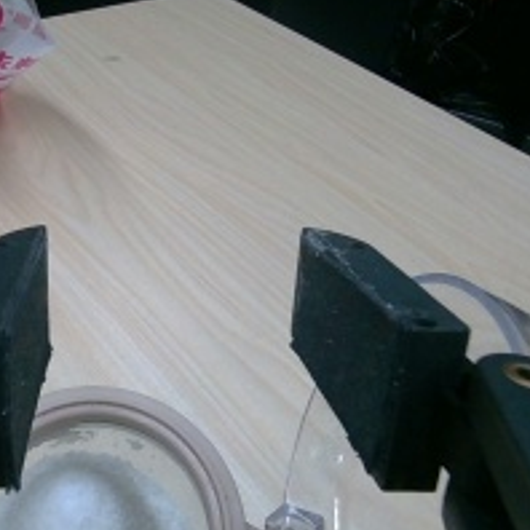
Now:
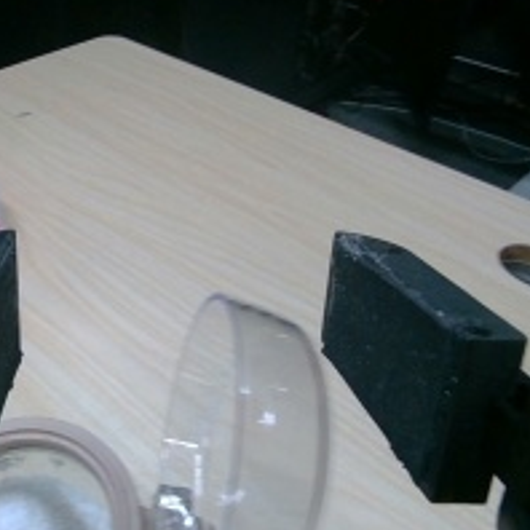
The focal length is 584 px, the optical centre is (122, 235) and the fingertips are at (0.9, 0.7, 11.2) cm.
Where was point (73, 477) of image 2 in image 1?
[148, 464]
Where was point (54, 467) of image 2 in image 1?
[126, 447]
